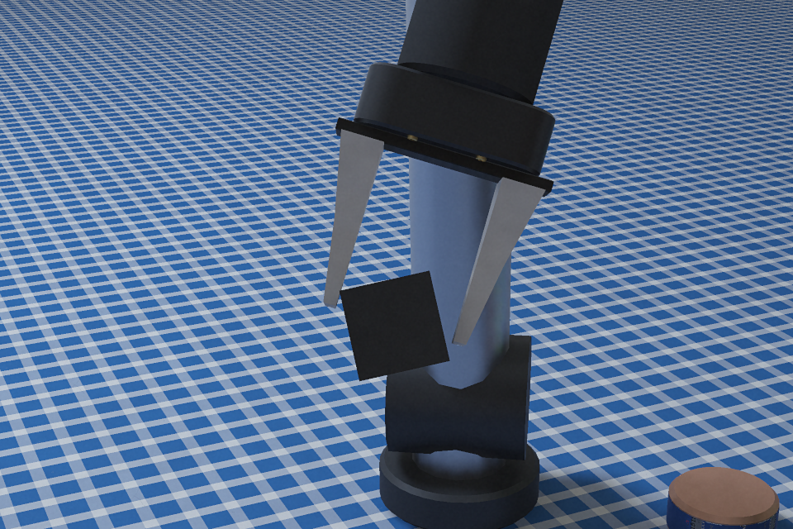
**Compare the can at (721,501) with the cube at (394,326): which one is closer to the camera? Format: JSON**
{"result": "cube"}

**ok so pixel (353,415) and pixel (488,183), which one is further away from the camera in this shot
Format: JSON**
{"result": "pixel (353,415)"}

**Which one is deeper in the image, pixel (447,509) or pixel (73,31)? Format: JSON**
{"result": "pixel (73,31)"}

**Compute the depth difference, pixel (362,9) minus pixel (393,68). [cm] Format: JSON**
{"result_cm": 267.4}

